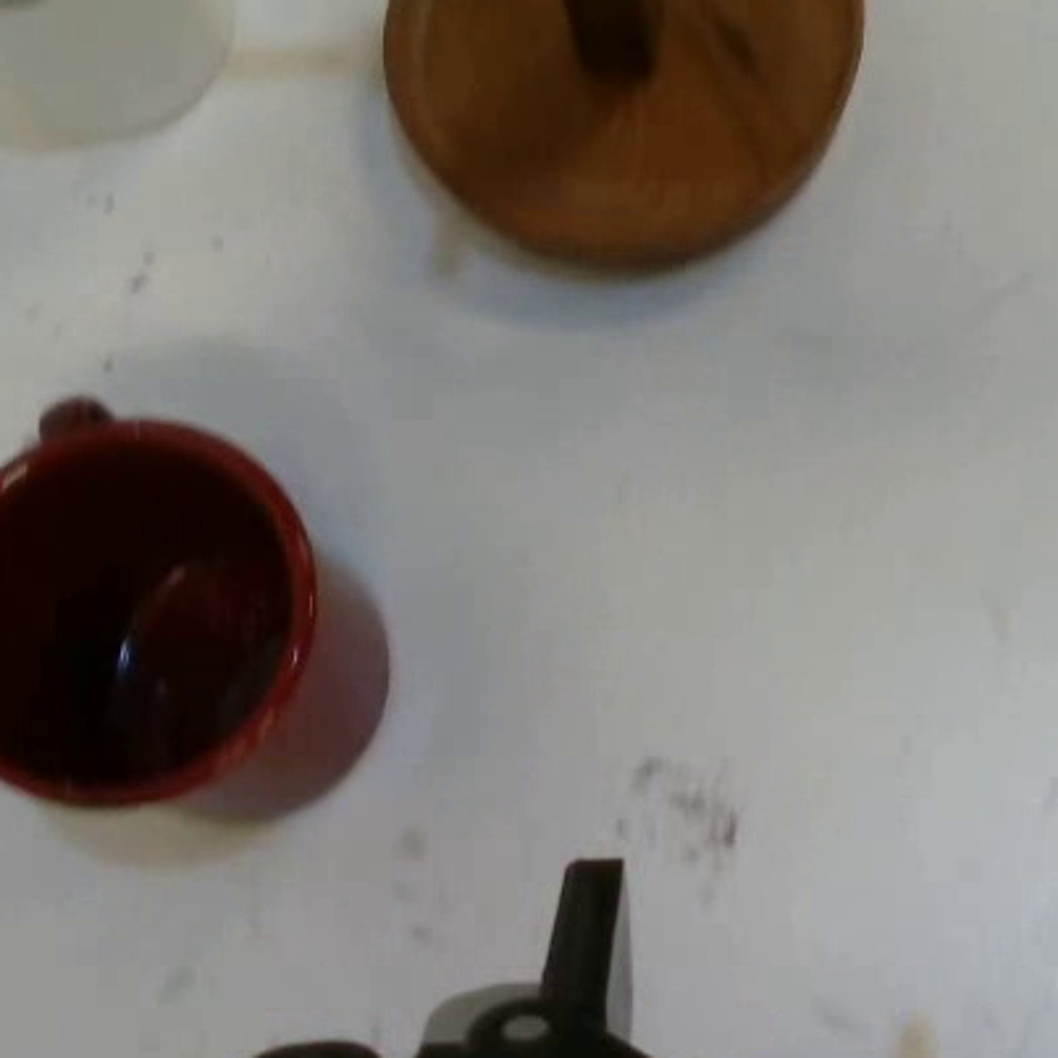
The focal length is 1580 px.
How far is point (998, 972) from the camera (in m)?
0.429
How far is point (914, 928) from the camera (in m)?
0.434
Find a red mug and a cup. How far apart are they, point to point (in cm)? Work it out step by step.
Red mug: pixel (122, 592), depth ≈ 46.4 cm
Cup: pixel (40, 72), depth ≈ 48.3 cm
Difference in the image plane ≈ 16.0 cm
Depth difference = 48.3 − 46.4 = 1.9 cm
Total distance = √(difference in the image plane² + depth difference²) = √(16.0² + 1.9²) = 16.1 cm
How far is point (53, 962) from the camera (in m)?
0.457
